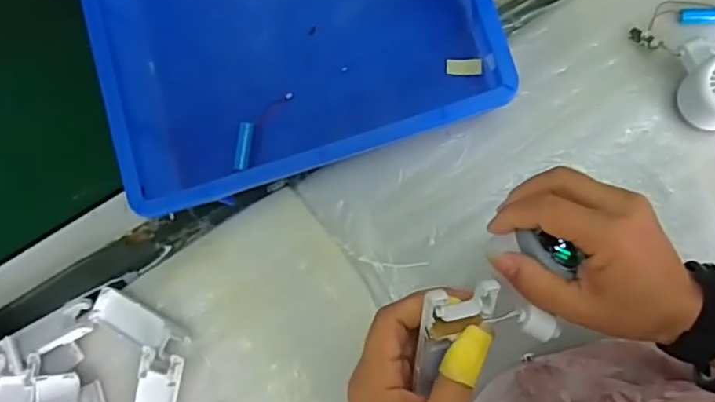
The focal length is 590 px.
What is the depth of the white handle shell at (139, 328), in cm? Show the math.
Opposite edges: (93, 299), (182, 354)
Real span: about 10.4 cm
Span in pixels = sqrt((182 - 93)^2 + (354 - 299)^2) = 105 px
Depth = focal length * real span / span in pixels = 590 * 10.4 / 105 = 58.4 cm
